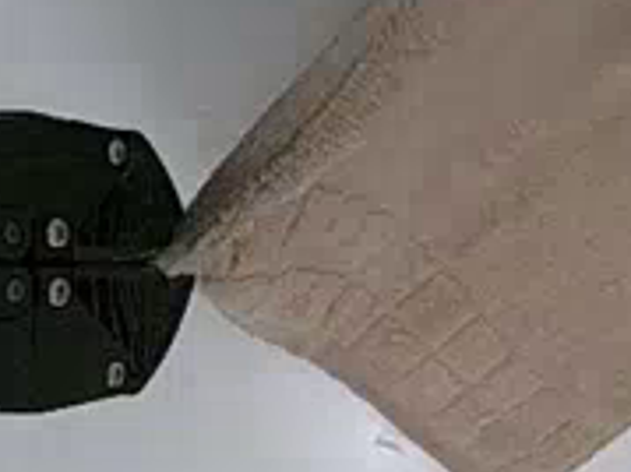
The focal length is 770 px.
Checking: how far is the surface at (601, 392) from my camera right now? 36.0 centimeters
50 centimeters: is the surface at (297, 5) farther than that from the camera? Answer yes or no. No
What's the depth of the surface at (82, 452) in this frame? 36.1 centimeters
